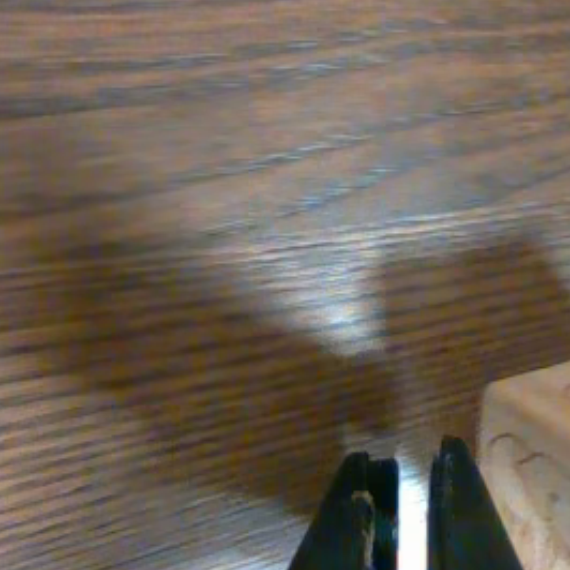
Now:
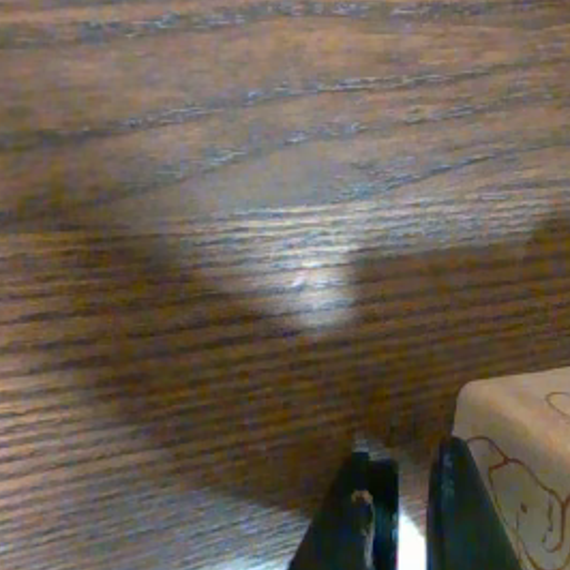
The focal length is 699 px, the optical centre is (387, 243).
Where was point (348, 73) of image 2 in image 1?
[471, 98]
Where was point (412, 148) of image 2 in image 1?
[522, 159]
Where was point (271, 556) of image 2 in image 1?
hidden
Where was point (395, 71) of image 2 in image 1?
[508, 94]
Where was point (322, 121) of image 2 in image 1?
[452, 139]
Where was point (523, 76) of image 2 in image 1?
out of view
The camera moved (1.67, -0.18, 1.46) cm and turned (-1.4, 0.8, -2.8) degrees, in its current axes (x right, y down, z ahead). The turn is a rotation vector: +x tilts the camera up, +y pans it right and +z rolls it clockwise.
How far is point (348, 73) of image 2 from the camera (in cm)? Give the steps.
In image 1: (471, 98)
Lens distortion: small
With the camera's turn undone = (471, 98) rotated by (1.4, -0.8, 2.8) degrees = (469, 84)
Shift in x = 469 - 348 = 121 px
Pixels from centre = 469 - 387 = 82 px
Depth = (focal length × move right - pixels from centre × move ahead) / shift = (699 × 1.67 - 82 × 1.46) / 121 = (1167.33 - 119.72) / 121 = 1047.61 / 121 = 8.7 cm
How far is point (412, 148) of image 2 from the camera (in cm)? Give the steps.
In image 1: (522, 159)
Lens distortion: small
With the camera's turn undone = (522, 159) rotated by (1.4, -0.8, 2.8) degrees = (517, 148)
Shift in x = 517 - 412 = 105 px
Pixels from centre = 517 - 387 = 130 px
Depth = (focal length × move right - pixels from centre × move ahead) / shift = (699 × 1.67 - 130 × 1.46) / 105 = (1167.33 - 189.8) / 105 = 977.53 / 105 = 9.3 cm
